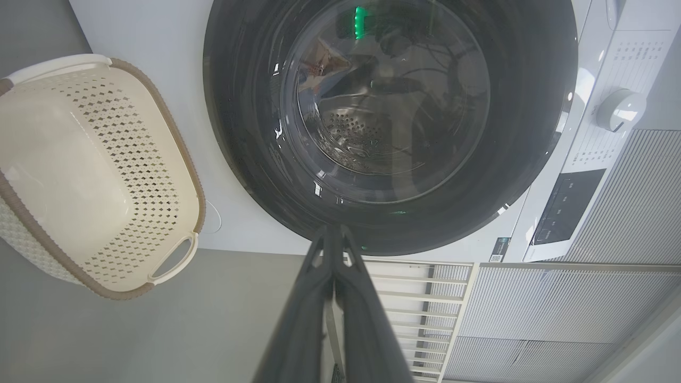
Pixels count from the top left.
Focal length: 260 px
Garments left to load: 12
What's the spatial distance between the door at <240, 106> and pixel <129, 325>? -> It comes to 421 mm.
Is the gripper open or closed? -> Closed
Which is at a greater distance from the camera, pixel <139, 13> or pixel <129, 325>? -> Pixel <129, 325> is farther.
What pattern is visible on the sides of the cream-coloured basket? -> The sides of the basket are covered with rows of small perforations.
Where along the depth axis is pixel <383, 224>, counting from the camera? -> Depth: 417 mm.
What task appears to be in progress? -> Doing laundry
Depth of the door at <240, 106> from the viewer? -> Close to 330 mm.
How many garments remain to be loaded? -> 12 garments
